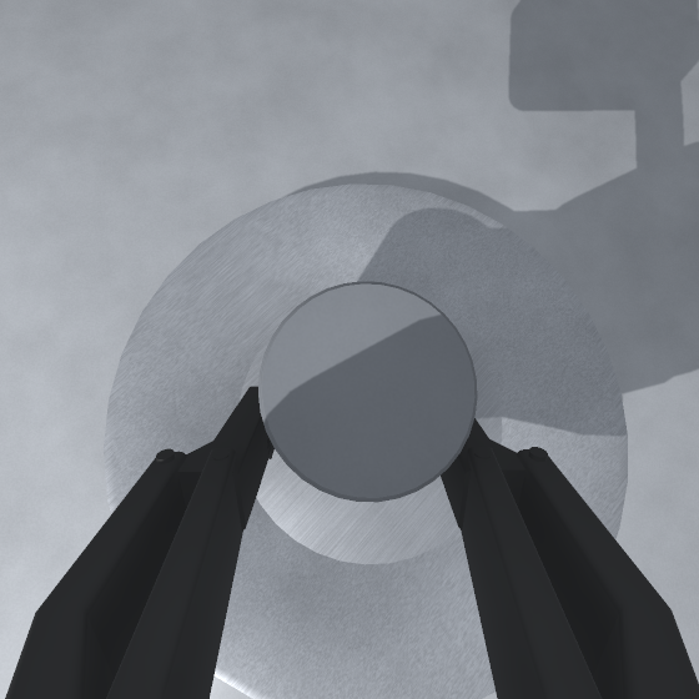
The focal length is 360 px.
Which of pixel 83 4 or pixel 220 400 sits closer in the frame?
pixel 220 400

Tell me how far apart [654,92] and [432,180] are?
14.9 centimetres

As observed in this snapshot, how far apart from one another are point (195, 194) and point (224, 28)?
0.10m

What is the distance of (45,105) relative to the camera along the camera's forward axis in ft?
0.59

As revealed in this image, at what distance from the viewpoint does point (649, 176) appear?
0.20m

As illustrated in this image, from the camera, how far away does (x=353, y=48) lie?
0.659 feet

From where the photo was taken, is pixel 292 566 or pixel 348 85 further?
pixel 348 85

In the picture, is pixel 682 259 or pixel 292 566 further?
pixel 682 259

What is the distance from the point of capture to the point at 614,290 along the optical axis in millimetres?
185

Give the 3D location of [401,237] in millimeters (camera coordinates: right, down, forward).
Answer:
(24, -52, 166)

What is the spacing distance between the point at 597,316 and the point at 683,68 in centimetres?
17.2

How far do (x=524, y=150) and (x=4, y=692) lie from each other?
0.33m

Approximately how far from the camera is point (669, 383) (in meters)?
0.18

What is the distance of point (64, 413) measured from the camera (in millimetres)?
155

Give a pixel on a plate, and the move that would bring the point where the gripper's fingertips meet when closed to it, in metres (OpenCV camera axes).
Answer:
(312, 549), offset (-0.016, 0.059, 0.004)

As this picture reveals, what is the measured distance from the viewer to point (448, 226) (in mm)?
164

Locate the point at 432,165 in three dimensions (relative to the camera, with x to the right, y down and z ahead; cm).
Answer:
(4.4, -9.7, 19.1)

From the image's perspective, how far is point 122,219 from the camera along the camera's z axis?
0.17 metres

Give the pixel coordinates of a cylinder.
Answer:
[367, 391]
